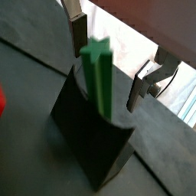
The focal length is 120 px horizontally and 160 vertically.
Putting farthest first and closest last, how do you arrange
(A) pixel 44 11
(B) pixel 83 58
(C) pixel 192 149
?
(A) pixel 44 11
(C) pixel 192 149
(B) pixel 83 58

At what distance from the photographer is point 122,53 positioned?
658 mm

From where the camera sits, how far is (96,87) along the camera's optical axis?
13.8cm

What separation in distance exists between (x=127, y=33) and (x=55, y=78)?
47.6 cm

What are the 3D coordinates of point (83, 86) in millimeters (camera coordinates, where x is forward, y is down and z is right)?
(476, -36, -47)

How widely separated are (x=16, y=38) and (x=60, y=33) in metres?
0.168

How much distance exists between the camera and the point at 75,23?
0.123 metres

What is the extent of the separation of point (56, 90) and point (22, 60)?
10.4 cm

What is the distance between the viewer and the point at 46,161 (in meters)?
0.130

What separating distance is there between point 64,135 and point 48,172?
0.063m

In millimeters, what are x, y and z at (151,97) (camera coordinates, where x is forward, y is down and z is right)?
(455, -4, 212)

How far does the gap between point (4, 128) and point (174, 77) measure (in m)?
0.599

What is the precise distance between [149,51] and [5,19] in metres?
0.573

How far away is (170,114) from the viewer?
41.4 cm

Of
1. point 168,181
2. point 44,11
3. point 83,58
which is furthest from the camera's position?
point 44,11

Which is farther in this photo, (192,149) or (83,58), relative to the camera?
(192,149)

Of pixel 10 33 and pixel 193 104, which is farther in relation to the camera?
pixel 193 104

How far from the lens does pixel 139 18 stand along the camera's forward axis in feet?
0.265

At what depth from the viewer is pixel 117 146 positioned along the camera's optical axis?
14.0 centimetres

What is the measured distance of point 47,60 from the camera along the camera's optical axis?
39.4 centimetres

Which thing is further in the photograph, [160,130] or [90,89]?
[160,130]

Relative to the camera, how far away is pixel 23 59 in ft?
1.024

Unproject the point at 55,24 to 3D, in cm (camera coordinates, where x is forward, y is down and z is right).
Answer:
(43.2, -20.2, -14.6)
